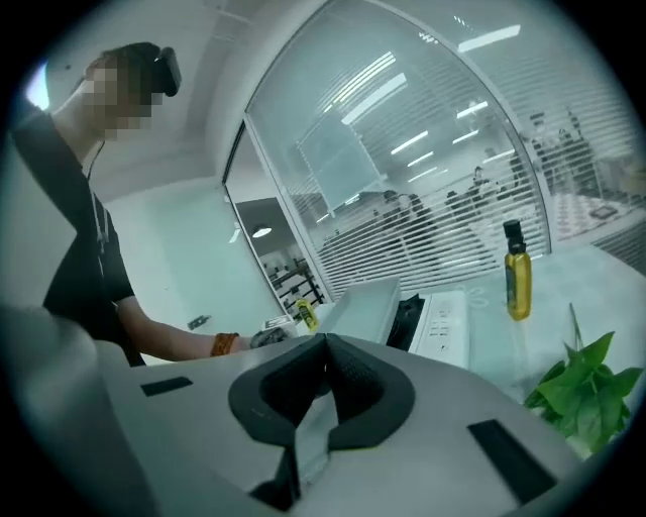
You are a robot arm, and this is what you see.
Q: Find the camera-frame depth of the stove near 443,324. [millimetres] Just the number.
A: 217
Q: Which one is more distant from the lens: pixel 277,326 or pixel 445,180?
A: pixel 445,180
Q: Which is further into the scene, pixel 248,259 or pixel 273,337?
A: pixel 248,259
